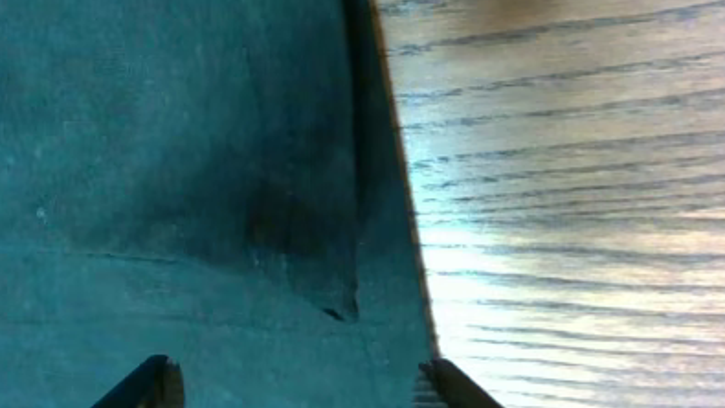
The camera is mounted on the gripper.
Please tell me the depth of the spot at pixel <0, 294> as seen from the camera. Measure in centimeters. Close to 18.0 centimeters.
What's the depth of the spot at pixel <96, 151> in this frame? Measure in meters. Roughly 0.144 meters from the viewpoint.
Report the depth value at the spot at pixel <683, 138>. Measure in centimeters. Around 13.1 centimeters.
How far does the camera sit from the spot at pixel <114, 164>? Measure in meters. I'd say 0.146 meters.
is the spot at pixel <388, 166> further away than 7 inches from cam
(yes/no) No.
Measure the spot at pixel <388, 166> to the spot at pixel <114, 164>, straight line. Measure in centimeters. Around 6.9 centimeters.
